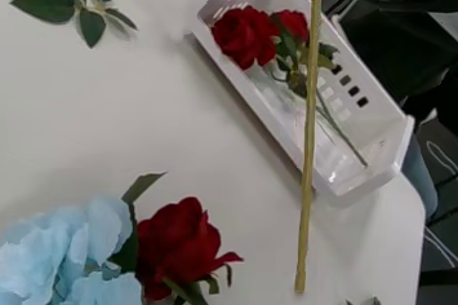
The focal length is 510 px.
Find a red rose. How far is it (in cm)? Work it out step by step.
Pixel: (182, 244)
Opposite edges: (160, 209), (195, 281)
Apparent size = sqrt((195 - 160)^2 + (281 - 209)^2) = 80 px
Real size: about 6.6 cm
Depth = focal length * real size / apparent size = 510 * 6.6 / 80 = 42.1 cm
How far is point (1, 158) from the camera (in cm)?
40.8
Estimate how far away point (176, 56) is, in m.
0.692
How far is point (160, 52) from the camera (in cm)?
67.3
